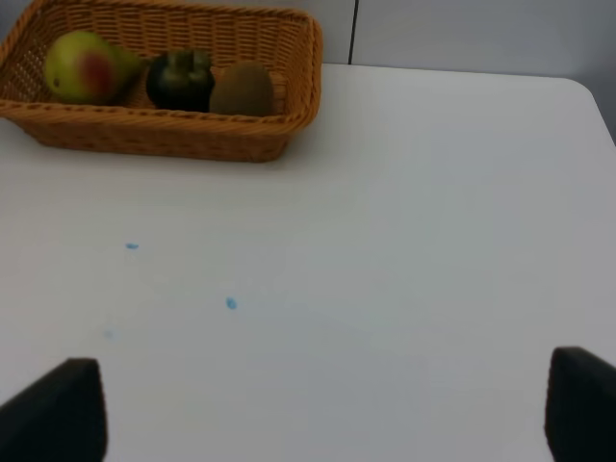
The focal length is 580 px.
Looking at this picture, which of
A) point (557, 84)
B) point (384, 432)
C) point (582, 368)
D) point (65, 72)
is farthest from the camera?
point (557, 84)

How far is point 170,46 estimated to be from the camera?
0.661m

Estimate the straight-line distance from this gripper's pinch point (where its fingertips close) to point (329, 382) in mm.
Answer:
317

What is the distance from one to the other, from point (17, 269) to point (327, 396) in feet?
0.911

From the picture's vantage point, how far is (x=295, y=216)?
54.4 centimetres

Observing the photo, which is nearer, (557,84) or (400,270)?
(400,270)

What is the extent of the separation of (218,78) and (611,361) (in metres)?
0.477

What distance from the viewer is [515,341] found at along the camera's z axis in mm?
460

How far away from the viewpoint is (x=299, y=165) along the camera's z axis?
59.4cm

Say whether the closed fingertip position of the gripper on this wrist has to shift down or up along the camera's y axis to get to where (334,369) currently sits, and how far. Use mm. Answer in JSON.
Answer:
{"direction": "down", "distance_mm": 69}

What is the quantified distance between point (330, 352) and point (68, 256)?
0.238 metres

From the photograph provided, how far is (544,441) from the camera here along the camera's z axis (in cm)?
40.4

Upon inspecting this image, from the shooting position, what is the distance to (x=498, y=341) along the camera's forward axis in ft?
1.505

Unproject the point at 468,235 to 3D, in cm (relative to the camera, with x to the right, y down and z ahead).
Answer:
(15.0, -0.1, 53.7)

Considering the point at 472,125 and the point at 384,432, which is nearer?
the point at 384,432

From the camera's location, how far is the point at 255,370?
1.415 ft

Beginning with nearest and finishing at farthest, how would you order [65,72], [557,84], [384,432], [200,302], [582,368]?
1. [582,368]
2. [384,432]
3. [200,302]
4. [65,72]
5. [557,84]

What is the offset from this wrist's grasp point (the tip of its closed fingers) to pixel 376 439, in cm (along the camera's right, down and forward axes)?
(4.4, 10.8, 28.0)

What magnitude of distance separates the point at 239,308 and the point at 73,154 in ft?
0.845

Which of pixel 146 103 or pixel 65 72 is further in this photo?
pixel 146 103

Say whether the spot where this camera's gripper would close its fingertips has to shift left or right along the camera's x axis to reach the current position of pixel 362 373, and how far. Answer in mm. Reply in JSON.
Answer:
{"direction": "right", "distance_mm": 37}

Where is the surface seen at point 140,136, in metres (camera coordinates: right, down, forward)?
(-0.156, -0.094, 0.548)

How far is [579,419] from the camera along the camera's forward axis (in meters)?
0.106

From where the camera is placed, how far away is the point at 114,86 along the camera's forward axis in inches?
22.52

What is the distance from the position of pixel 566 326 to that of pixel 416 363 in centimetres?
13.1

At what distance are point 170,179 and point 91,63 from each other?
5.02 inches

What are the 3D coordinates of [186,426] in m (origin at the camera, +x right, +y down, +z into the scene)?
(-0.082, 0.130, 0.399)
